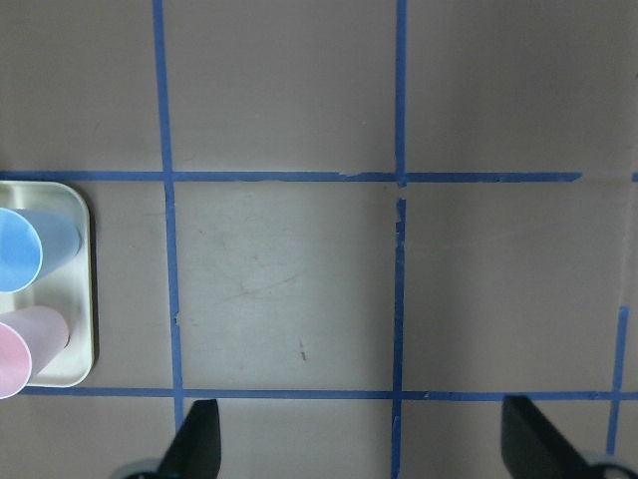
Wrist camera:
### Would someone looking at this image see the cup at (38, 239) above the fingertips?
Yes.

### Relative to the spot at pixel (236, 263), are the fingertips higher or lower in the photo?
In the photo, the fingertips appear lower than the spot at pixel (236, 263).

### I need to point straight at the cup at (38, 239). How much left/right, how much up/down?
0.261m left and 0.031m up should do it.

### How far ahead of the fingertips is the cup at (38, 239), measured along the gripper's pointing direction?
About 0.245m.

